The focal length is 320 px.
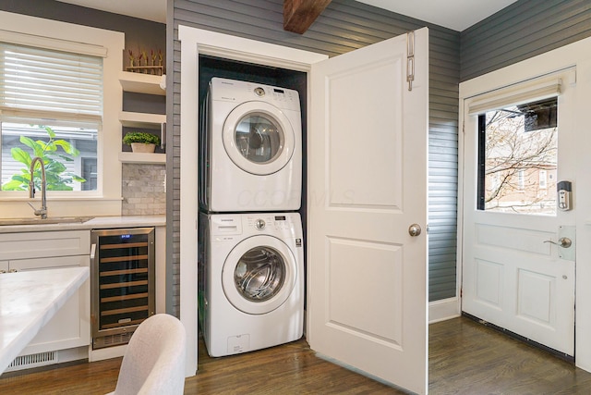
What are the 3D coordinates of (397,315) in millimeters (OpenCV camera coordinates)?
(599, 694, 1871)

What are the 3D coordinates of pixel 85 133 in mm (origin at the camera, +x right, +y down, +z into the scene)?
(-1879, -570, 2850)

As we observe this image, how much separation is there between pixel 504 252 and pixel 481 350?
0.81 meters

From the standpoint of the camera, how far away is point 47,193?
2.67m

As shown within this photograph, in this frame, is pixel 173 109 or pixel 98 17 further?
pixel 98 17

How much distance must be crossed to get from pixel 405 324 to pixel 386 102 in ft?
4.28

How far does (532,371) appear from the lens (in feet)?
6.79

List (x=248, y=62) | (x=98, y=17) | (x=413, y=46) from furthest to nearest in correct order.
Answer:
(x=98, y=17) → (x=248, y=62) → (x=413, y=46)

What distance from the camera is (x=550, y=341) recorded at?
2.29 metres

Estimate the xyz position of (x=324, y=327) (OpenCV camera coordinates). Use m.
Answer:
(0.20, 0.90, 2.21)

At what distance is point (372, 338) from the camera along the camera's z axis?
1975 millimetres

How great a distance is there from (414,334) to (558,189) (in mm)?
1503

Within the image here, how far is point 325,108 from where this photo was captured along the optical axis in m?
2.22

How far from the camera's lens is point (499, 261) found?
2.67 m

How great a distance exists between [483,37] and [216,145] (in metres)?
2.50

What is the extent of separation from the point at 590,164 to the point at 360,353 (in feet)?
6.30

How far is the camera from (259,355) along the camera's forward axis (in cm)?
226

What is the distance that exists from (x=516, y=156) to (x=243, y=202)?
7.26 feet

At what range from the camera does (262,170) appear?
2271 mm

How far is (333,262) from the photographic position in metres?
2.17

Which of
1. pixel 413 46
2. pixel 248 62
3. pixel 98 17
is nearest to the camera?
pixel 413 46

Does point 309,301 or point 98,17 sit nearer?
point 309,301

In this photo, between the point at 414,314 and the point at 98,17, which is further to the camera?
the point at 98,17
